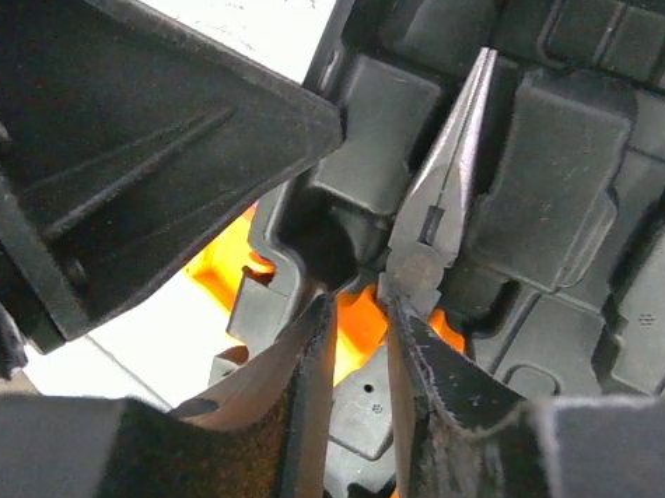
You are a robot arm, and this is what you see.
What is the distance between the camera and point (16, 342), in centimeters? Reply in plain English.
Point (16, 342) lies at roughly 9.4 cm from the camera.
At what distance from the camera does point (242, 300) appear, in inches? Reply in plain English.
Point (242, 300) appears at a camera distance of 6.8 in.
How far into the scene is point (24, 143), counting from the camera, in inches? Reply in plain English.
The camera is separated from point (24, 143) by 3.7 in.
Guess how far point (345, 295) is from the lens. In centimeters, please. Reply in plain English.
From where the picture was taken, point (345, 295) is about 16.5 cm away.
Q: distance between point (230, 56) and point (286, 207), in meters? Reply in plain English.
Straight-line distance, point (230, 56) to point (286, 207): 0.052 m.
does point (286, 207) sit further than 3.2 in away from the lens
yes
